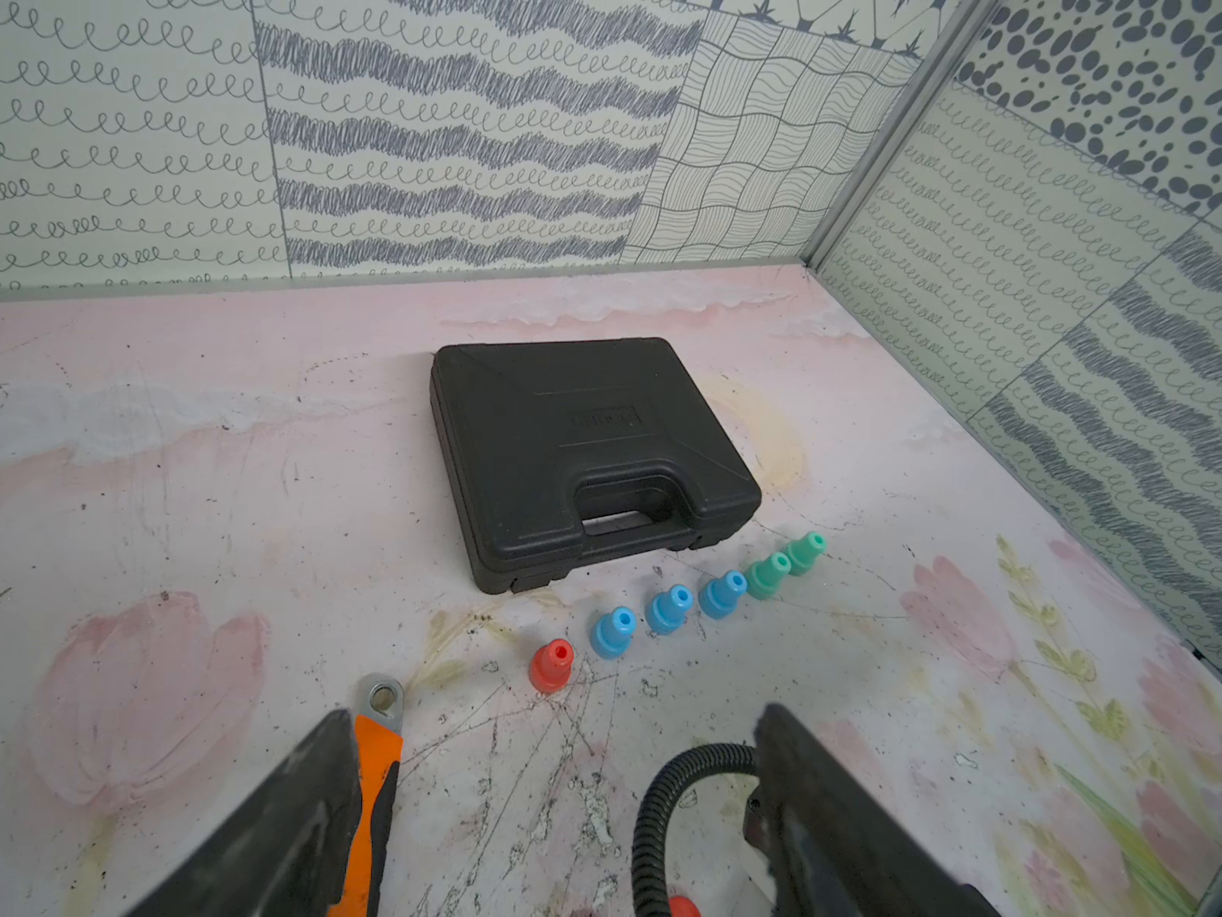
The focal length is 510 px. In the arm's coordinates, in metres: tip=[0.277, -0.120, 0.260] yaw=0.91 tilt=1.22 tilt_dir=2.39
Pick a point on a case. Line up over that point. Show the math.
Case: at (579, 428)
Where the gripper would land: (452, 877)
Gap right in the picture ≈ 0.058 m
Gap up in the picture ≈ 0.251 m
Picture right, in the arm's axes = (cos(yaw), sin(yaw)) = (cos(0.91), sin(0.91)) = (0.614, 0.790)
Picture up, in the arm's axes = (-sin(yaw), cos(yaw)) = (-0.790, 0.614)
Move = gap right × picture right + gap up × picture up = 0.058 × (0.614, 0.790) + 0.251 × (-0.790, 0.614) = (-0.163, 0.200) m
New position = tip + move = (0.277, -0.120) + (-0.163, 0.200) = (0.114, 0.080) m
Length of the move = √((-0.163)² + 0.200²) = 0.258 m
Lined up to begin with (within 0.02 m)? 0.258 ≥ 0.02, so no
